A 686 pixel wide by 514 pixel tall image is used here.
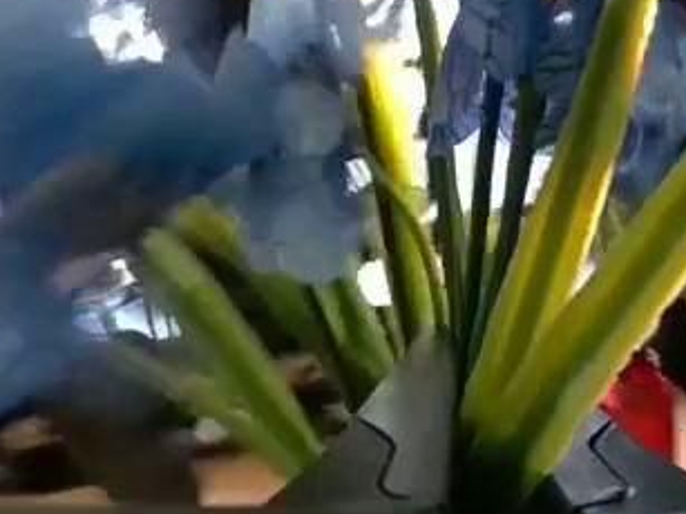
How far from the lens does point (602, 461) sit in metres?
0.06

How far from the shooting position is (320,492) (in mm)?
61

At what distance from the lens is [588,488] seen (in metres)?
0.06

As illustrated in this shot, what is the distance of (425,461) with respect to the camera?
0.07 meters

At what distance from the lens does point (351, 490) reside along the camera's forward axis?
6.1 centimetres

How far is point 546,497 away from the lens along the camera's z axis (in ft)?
0.21

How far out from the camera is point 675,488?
0.193 feet

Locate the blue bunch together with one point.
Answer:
[459, 468]
